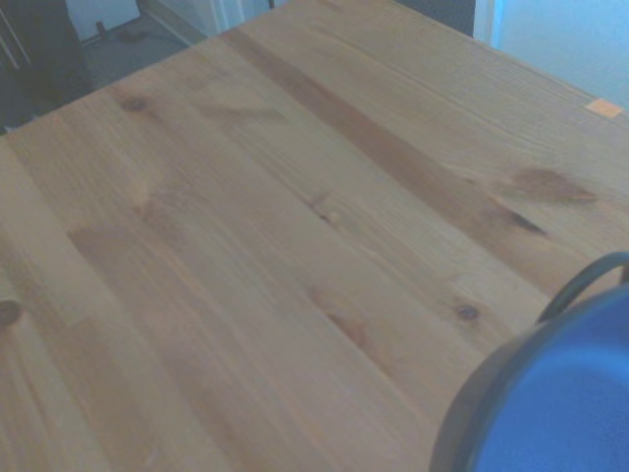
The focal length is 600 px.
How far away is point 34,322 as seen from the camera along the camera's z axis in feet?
1.21

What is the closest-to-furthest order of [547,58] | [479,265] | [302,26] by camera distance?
1. [479,265]
2. [302,26]
3. [547,58]

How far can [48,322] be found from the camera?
369mm

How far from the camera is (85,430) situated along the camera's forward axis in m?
0.32

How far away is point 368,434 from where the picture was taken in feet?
0.97

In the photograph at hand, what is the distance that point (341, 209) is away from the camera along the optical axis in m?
0.40

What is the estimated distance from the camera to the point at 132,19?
194.8 cm

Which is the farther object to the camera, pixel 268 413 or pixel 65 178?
pixel 65 178

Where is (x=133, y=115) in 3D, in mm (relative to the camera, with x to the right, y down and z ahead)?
(-149, -103, 504)

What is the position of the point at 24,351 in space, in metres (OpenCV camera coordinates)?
(-0.168, 0.066, 0.356)

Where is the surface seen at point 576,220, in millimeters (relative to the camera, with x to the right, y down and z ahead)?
(159, -11, 369)

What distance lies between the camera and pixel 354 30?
21.67 inches

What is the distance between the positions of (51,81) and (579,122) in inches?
54.02

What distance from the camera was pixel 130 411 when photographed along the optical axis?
0.32 metres

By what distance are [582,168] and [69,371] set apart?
339mm

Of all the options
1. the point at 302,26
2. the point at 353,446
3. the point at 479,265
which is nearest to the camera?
the point at 353,446

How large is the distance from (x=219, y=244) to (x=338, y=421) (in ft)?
0.48

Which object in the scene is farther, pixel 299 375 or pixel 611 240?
pixel 611 240

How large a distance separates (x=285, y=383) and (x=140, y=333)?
0.10 meters

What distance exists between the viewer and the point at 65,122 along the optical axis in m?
0.51

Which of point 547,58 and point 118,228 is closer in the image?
point 118,228

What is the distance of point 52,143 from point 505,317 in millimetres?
374

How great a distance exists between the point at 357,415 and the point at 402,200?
153 mm
